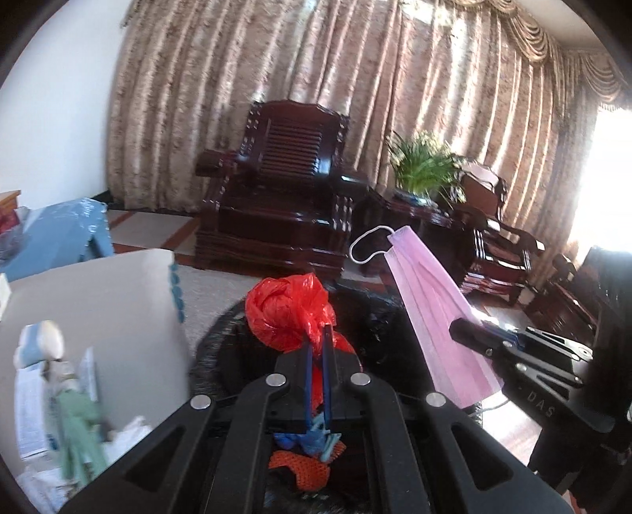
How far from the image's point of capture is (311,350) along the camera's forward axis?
0.318ft

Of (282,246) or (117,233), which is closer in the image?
(282,246)

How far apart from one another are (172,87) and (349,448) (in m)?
2.353

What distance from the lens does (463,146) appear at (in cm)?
170.2

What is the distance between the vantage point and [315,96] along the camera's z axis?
147.1 cm

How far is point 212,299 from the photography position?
40.43 inches

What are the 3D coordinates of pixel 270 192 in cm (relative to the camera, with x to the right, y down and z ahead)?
(-28.9, -41.1, 149.5)

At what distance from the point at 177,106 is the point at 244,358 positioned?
2037mm

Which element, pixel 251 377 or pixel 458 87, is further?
pixel 458 87

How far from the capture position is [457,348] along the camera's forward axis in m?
0.160

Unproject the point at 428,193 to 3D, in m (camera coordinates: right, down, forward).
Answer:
(0.716, -0.409, 1.394)

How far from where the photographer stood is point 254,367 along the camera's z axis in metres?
0.297

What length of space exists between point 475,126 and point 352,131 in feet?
3.936

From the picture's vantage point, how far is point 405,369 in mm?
336

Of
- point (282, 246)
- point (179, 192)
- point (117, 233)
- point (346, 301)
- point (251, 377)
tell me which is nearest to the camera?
point (251, 377)

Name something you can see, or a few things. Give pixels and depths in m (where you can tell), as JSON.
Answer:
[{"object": "paper cup", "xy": [38, 344]}, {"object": "grey table", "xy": [99, 309]}, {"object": "green glove", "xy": [78, 419]}, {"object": "dark wooden armchair", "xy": [277, 197], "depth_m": 1.396}, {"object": "mask", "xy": [430, 316]}, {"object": "potted plant", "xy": [422, 165], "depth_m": 1.220}]

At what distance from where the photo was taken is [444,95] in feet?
4.894

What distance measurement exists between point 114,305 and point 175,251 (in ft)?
3.923
